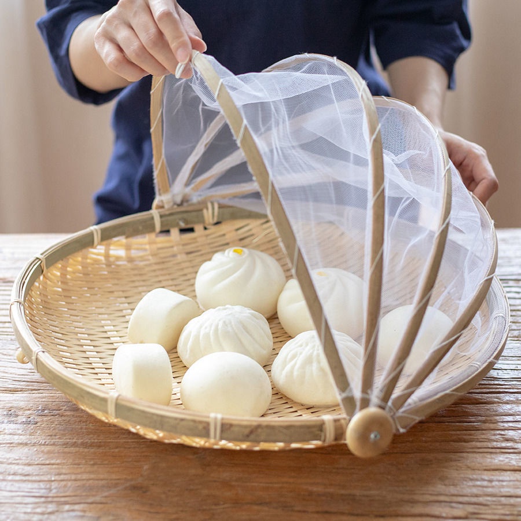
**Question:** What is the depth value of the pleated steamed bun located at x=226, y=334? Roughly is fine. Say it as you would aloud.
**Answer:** Seven hundred forty-seven millimetres

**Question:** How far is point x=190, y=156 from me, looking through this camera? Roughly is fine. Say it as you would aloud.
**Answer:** Eight hundred ninety-nine millimetres

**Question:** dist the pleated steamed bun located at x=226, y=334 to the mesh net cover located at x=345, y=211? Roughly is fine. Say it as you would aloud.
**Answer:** One hundred forty-five millimetres

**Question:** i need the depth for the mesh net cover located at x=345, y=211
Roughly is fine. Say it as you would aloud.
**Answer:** Seven hundred three millimetres

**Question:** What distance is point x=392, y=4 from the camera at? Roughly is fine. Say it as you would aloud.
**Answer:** One thousand nineteen millimetres

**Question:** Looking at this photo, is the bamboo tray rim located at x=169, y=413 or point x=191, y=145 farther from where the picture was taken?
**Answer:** Point x=191, y=145

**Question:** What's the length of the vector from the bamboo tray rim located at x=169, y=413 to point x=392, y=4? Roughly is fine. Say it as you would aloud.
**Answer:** Six hundred six millimetres

